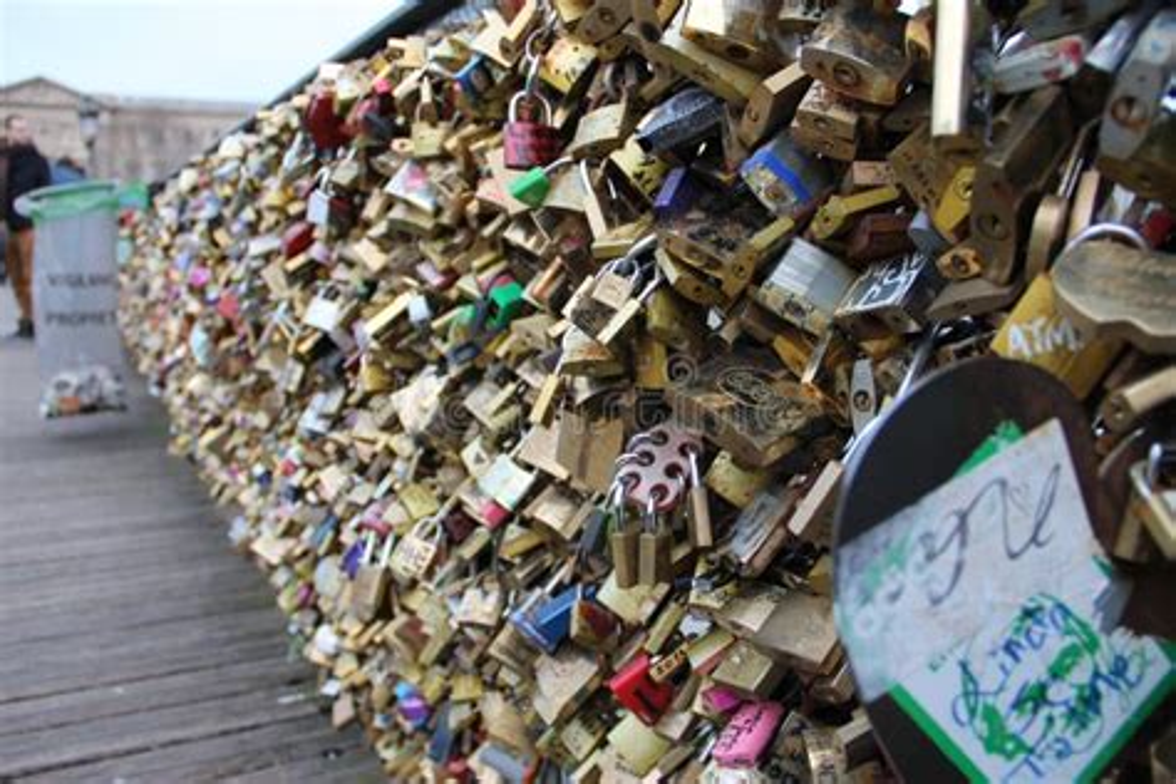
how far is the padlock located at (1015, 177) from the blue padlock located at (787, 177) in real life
~0.142 metres.
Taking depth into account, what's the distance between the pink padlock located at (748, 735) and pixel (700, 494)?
~0.109 metres.
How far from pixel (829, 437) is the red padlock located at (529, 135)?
~0.302 metres.
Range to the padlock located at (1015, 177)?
~0.595 metres.
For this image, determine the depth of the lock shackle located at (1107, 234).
~0.576 metres.
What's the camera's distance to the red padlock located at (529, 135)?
~0.953 metres.
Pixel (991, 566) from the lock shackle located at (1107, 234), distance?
~0.126 metres.
